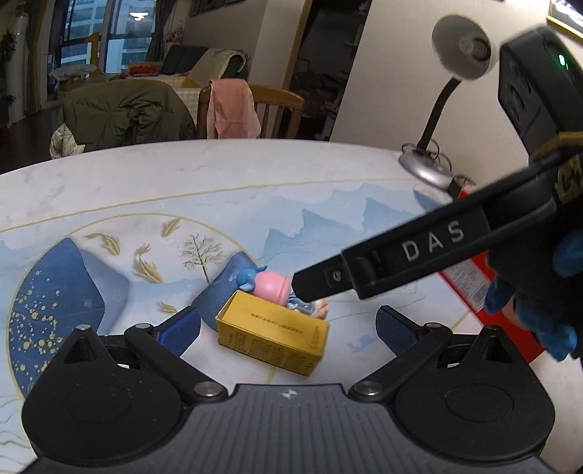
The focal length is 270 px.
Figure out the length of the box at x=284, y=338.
74 millimeters
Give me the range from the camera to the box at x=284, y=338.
171 millimeters
